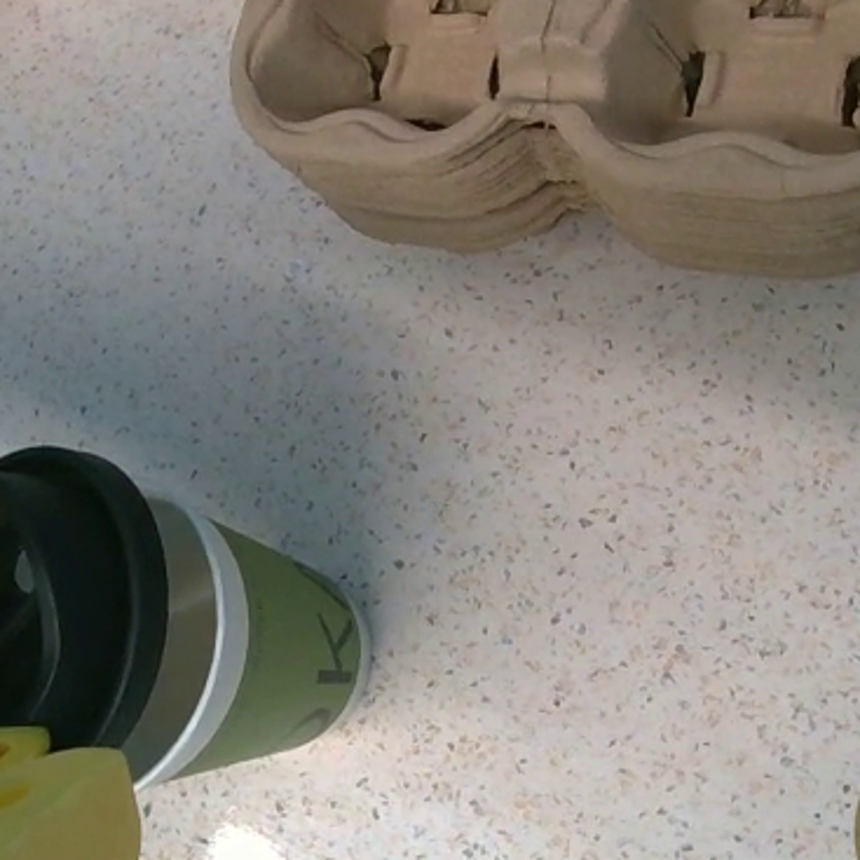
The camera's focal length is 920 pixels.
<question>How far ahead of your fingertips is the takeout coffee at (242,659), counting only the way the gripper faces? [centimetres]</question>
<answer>About 12.1 cm</answer>
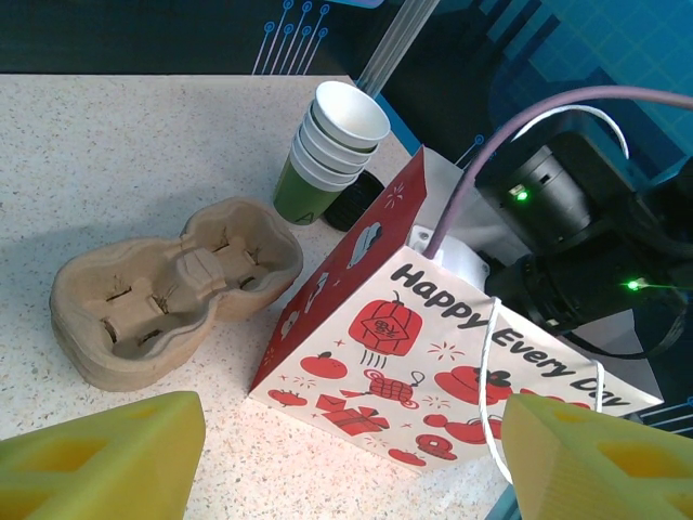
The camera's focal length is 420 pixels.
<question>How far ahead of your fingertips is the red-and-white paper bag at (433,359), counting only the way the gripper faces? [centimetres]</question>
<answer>About 16.8 cm</answer>
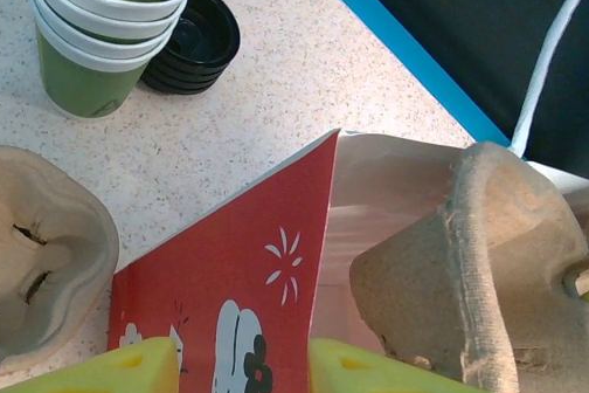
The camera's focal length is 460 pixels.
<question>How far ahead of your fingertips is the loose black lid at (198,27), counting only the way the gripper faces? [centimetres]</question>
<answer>About 34.8 cm</answer>
